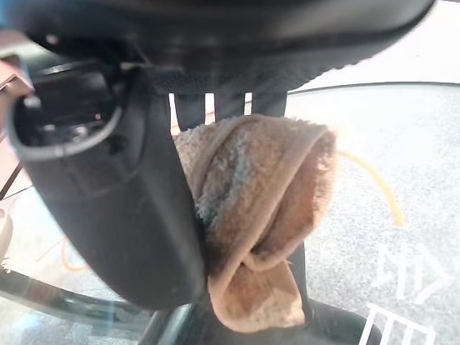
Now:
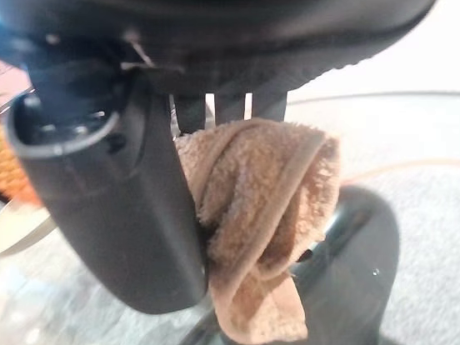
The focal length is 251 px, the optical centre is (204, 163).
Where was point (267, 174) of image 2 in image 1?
moved
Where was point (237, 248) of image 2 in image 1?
moved
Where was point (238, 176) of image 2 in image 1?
moved
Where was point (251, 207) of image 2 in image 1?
moved
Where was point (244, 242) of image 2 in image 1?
moved
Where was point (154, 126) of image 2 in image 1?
on the gripper
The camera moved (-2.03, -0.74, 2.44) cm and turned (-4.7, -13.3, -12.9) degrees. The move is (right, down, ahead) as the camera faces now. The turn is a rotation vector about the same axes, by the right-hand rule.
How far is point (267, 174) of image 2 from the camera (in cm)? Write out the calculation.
Match in image 1: it moved, so can't triangulate
Depth ≈ 7.7 cm
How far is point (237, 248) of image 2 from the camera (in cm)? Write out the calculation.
Match in image 1: it moved, so can't triangulate
Depth ≈ 7.8 cm
